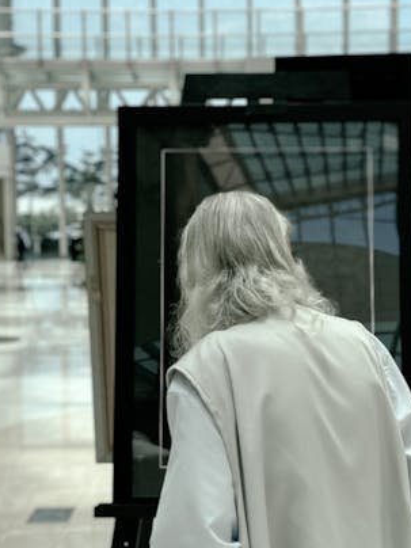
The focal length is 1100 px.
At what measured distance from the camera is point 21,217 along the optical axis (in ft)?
133

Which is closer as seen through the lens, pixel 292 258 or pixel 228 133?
pixel 292 258

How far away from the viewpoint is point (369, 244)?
2.67 metres

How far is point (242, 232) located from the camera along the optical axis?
1968 mm

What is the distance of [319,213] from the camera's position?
265 cm

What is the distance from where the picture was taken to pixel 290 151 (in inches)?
104

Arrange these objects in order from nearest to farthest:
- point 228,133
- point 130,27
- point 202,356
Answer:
point 202,356 → point 228,133 → point 130,27

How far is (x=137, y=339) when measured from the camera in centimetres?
269

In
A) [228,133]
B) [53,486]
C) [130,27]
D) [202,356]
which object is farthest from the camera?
[130,27]

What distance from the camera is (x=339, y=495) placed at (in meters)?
1.93

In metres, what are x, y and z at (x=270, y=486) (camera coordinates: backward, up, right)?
(-1.89, -0.37, 0.11)

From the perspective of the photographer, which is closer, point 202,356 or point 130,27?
point 202,356

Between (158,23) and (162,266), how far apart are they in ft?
72.2

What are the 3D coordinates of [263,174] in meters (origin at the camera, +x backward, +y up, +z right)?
(-2.64, 0.24, 0.14)

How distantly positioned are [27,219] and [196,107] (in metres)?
38.5

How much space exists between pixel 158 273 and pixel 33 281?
26.3 metres

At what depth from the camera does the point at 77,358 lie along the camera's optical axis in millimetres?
13681

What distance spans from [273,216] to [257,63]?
216cm

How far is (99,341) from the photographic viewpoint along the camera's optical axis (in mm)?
3208

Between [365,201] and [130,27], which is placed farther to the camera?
[130,27]

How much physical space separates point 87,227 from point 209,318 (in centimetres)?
131

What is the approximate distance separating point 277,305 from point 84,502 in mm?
5257

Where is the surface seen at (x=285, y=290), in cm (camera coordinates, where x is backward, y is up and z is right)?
(-194, -3, 14)
